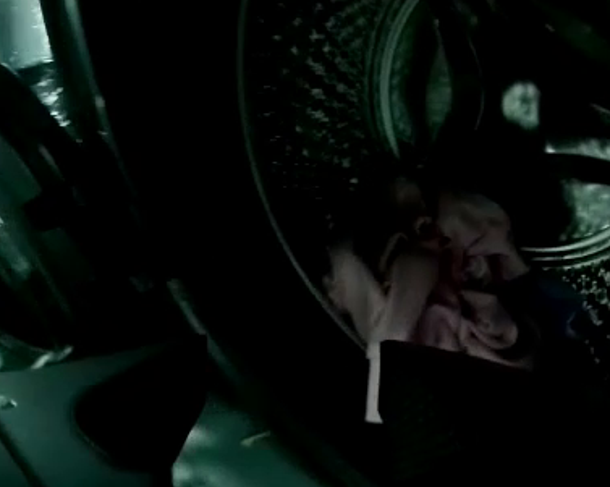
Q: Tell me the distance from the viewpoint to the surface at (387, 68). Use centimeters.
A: 36.8
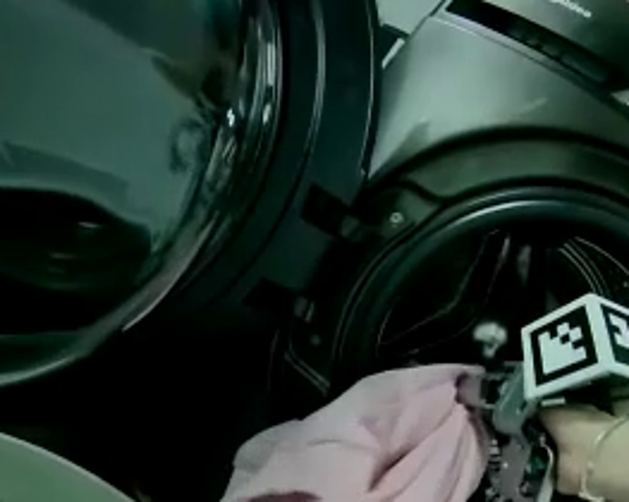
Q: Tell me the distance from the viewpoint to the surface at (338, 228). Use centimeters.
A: 29.5
